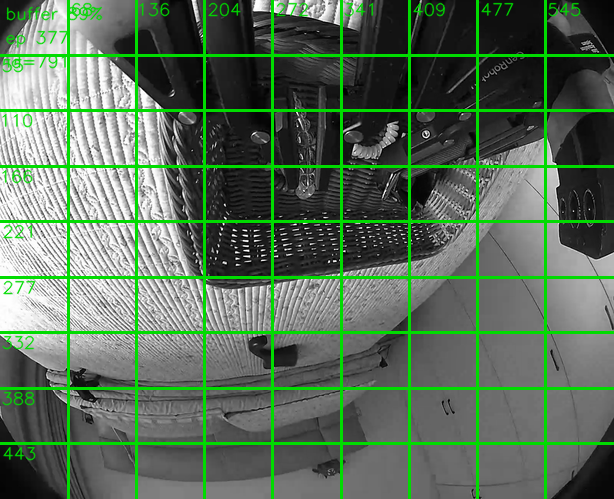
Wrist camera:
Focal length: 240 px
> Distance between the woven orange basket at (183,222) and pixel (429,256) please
26.4 centimetres
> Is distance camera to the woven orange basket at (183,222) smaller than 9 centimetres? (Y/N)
N
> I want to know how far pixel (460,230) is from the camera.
24.2 centimetres
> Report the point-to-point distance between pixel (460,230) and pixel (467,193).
4.8 centimetres
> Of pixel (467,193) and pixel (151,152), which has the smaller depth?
pixel (151,152)
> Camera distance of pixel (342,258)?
22.4 centimetres
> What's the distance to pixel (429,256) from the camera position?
26.3 centimetres
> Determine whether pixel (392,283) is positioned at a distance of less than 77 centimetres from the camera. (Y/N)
Y
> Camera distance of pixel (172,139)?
9.2 centimetres
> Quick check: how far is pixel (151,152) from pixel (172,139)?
8.1 centimetres
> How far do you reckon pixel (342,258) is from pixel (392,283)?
28.4 centimetres
